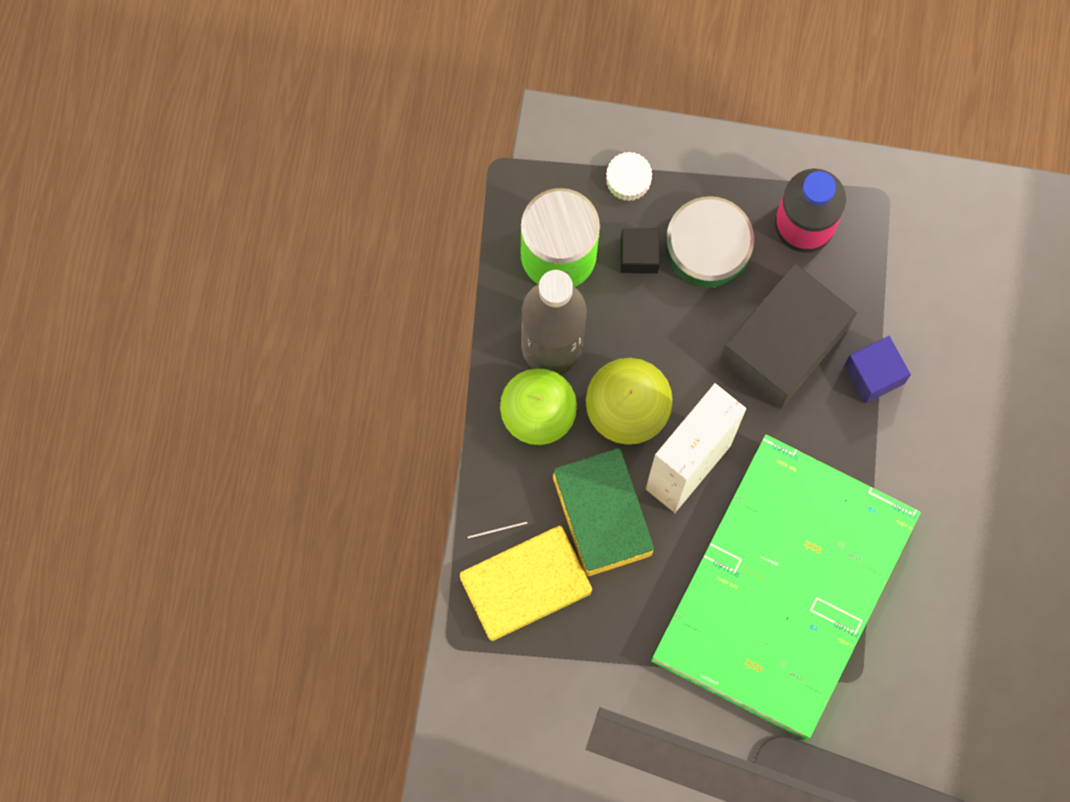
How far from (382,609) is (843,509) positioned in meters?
1.030

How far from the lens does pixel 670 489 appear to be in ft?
8.251

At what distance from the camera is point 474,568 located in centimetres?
255.6

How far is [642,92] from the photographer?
3603mm

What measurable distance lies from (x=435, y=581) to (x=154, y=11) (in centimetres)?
86.2

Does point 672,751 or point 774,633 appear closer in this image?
point 672,751

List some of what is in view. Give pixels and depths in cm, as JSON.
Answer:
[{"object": "cap", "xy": [629, 176], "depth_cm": 264.7}, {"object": "book", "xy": [786, 587], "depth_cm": 254.8}]

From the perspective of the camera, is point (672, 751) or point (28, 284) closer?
point (672, 751)

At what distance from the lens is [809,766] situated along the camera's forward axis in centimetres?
253.9

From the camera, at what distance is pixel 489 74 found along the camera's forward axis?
11.831 ft

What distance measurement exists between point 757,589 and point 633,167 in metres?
0.436

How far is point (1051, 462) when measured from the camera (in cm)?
261.2

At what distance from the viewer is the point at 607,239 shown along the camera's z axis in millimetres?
2653

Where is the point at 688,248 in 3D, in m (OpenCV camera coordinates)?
(0.149, -0.148, 2.616)

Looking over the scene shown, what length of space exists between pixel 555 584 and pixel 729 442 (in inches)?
8.43

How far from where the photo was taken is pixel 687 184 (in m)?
2.666

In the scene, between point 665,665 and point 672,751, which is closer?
point 672,751

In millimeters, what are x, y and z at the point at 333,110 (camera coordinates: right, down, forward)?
(-269, -387, 3594)
